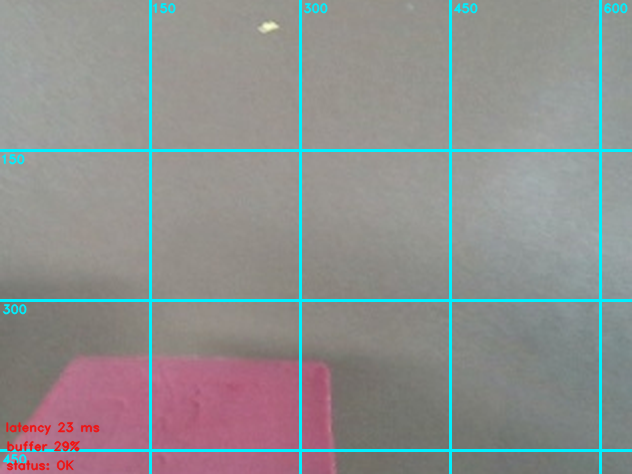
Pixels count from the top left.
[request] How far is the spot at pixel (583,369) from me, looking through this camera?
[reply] Approx. 288 millimeters
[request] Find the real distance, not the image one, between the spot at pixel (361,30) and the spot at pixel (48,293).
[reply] Approx. 140 millimeters
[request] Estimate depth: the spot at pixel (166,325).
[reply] Approx. 266 millimeters
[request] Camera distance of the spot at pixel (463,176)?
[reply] Approx. 276 millimeters
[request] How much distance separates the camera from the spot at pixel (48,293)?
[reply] Approx. 259 millimeters
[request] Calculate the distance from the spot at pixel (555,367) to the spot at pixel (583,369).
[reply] Approx. 10 millimeters
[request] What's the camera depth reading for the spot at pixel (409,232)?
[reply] Approx. 275 millimeters
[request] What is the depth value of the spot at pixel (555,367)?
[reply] Approx. 286 millimeters
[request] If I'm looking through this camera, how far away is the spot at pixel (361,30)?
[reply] Approx. 268 millimeters
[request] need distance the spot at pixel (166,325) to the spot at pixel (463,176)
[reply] Approx. 116 millimeters
